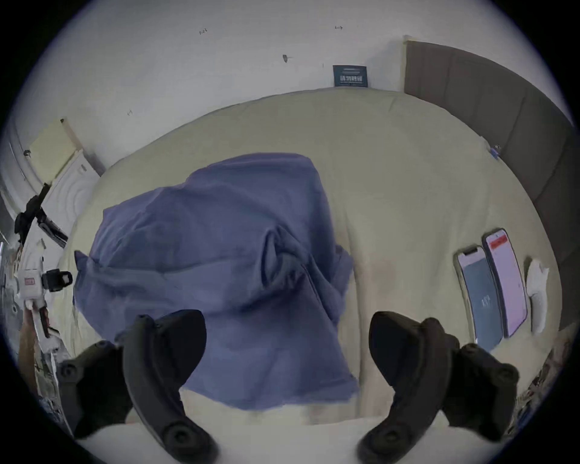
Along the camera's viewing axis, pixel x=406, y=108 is thirty-six centimetres out.
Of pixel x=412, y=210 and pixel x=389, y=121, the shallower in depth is pixel x=412, y=210.
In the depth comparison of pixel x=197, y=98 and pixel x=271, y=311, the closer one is pixel x=271, y=311.
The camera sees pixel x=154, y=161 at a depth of forty-six centimetres.
